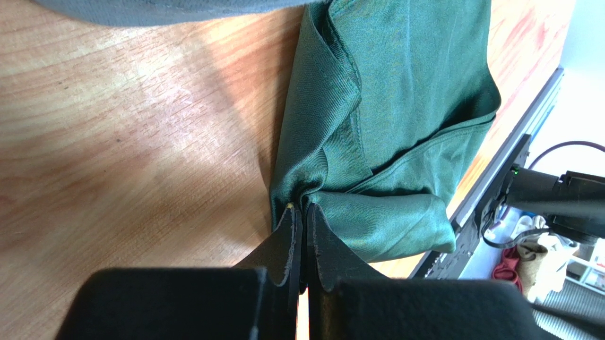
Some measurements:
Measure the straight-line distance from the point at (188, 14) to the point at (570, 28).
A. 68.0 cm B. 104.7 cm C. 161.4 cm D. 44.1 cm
A. 68.0 cm
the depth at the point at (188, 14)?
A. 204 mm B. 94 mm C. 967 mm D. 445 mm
B. 94 mm
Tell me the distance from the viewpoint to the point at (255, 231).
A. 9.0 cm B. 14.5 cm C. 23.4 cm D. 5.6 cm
B. 14.5 cm
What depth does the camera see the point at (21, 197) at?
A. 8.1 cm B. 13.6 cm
A. 8.1 cm
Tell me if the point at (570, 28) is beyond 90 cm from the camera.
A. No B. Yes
A. No
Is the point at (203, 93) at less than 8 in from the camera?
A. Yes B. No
A. Yes
